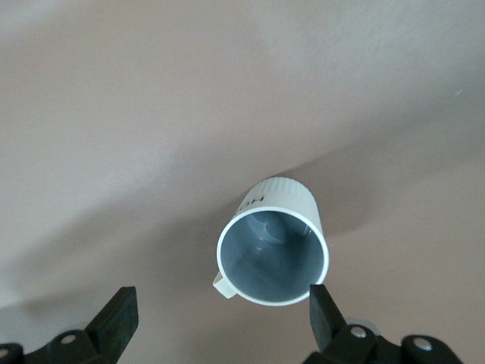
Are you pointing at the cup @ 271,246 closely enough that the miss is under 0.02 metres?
No.
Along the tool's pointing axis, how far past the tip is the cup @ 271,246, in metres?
0.125 metres.
